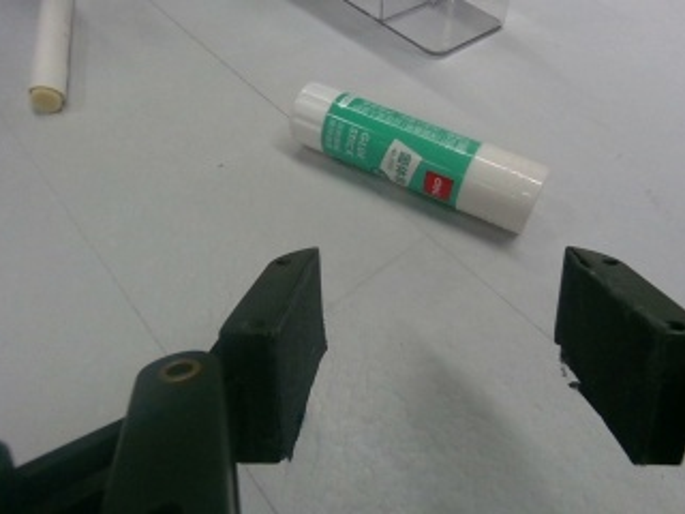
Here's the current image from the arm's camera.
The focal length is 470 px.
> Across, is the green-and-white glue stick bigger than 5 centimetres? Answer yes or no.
No.
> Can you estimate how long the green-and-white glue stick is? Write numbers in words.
Ten centimetres.
